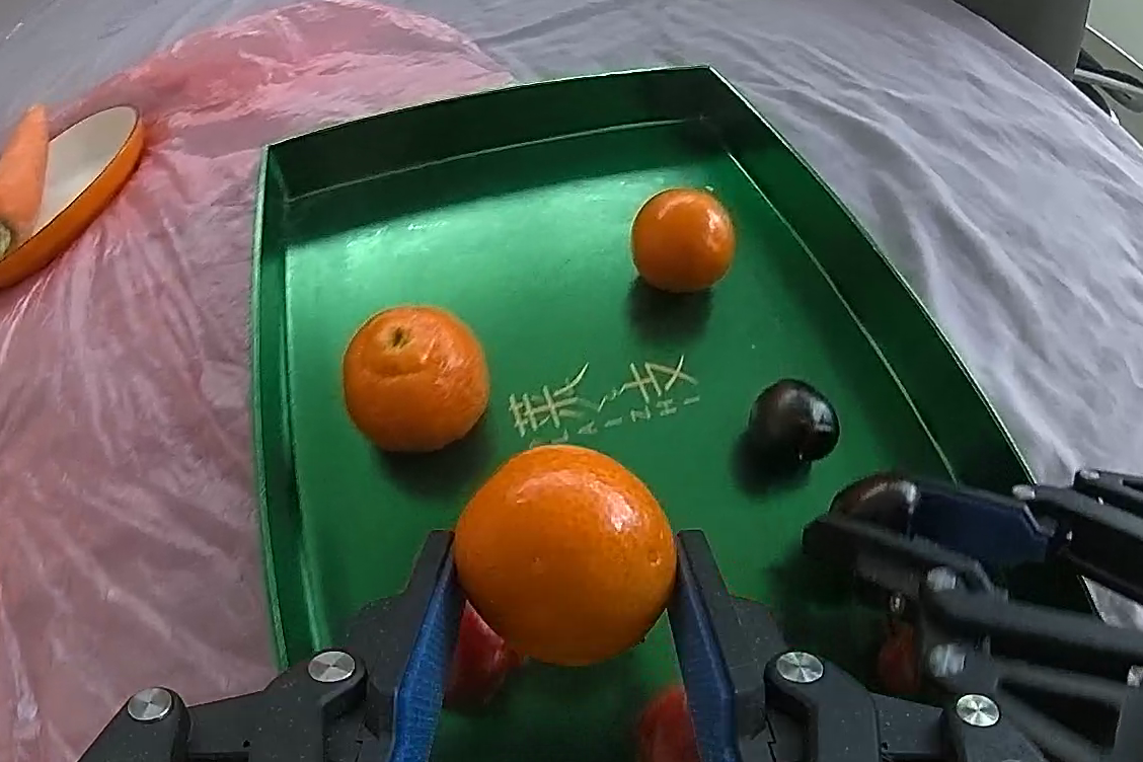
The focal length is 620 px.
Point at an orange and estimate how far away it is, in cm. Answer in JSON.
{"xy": [565, 547], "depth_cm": 9.9}
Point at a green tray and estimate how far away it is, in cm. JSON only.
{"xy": [498, 205], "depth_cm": 25.9}
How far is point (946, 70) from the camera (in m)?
0.33
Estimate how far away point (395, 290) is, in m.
0.23
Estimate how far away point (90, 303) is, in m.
0.23
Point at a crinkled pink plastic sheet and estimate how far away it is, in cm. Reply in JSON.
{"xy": [87, 392], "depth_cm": 20.6}
